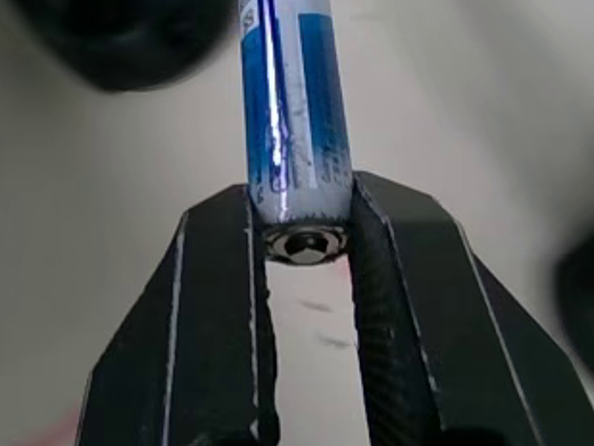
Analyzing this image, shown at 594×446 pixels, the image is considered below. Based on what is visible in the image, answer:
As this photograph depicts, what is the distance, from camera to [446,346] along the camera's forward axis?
0.219ft

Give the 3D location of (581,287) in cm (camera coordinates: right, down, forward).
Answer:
(6.8, 1.5, 18.9)

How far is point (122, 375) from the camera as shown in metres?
0.064

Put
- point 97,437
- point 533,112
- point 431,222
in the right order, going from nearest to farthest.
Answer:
point 97,437, point 431,222, point 533,112

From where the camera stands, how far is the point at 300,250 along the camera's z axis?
0.096m

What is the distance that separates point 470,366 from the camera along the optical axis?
6.6 cm

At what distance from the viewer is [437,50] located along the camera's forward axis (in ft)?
0.669

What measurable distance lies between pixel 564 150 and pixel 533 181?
1.2cm

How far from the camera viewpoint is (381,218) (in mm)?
85

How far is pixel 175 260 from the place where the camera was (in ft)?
0.256

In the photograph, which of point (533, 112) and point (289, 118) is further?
point (533, 112)

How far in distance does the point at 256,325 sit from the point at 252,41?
0.166 feet

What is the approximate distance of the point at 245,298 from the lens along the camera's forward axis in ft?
0.231

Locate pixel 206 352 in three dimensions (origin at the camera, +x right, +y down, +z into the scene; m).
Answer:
(-0.008, 0.011, 0.065)

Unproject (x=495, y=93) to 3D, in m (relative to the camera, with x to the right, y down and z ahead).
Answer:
(0.052, -0.034, 0.202)

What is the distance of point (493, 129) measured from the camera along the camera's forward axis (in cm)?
20.0

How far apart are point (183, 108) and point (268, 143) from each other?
0.378ft

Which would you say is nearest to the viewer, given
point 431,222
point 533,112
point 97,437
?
point 97,437

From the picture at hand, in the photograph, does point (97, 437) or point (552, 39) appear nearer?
point (97, 437)

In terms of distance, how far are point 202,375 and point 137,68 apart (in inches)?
5.88

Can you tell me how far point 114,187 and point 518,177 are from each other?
106 mm

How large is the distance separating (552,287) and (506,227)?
0.018m
